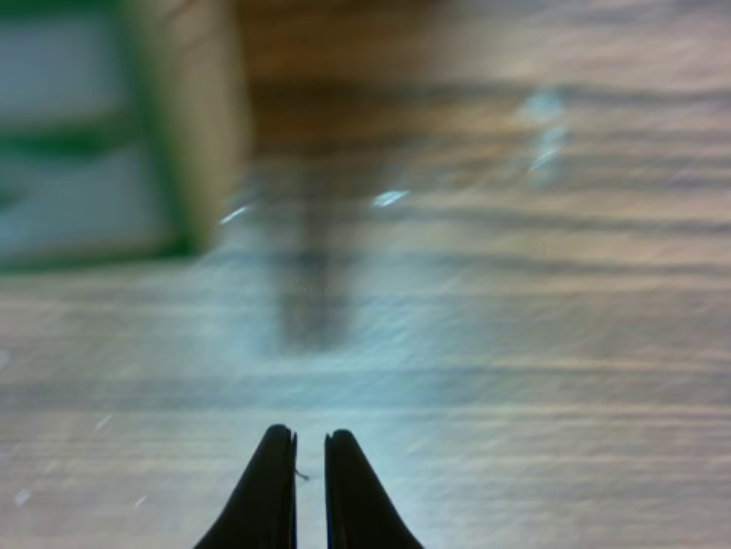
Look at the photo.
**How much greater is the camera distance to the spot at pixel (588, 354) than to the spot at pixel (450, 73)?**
about 3.9cm

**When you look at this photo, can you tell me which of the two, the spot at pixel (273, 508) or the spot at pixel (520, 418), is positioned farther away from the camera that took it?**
the spot at pixel (520, 418)

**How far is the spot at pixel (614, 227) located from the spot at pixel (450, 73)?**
about 4.2cm

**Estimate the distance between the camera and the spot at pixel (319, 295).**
about 9.5cm

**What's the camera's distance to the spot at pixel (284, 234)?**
about 8.6cm

